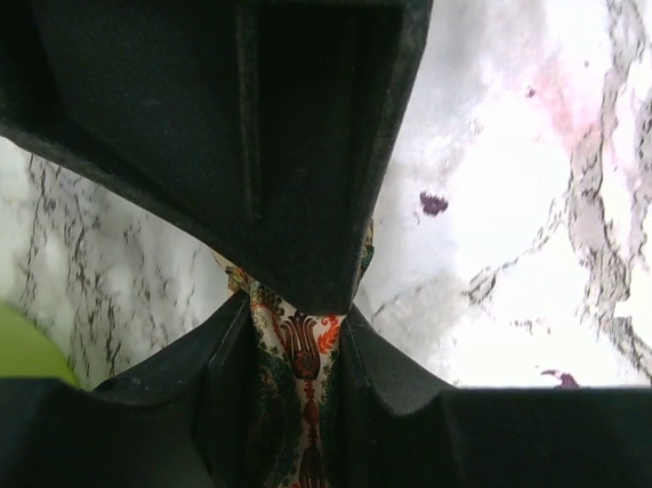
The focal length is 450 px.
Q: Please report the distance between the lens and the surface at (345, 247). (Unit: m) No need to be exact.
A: I'd say 0.10 metres.
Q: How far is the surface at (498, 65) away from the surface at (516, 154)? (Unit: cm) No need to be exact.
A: It's about 3 centimetres.
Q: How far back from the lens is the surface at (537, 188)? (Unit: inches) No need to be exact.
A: I'd estimate 6 inches.
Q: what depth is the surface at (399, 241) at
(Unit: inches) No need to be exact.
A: 6 inches or so.
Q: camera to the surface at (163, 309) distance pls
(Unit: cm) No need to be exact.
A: 15 centimetres.
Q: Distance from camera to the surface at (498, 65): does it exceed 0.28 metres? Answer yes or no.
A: No.
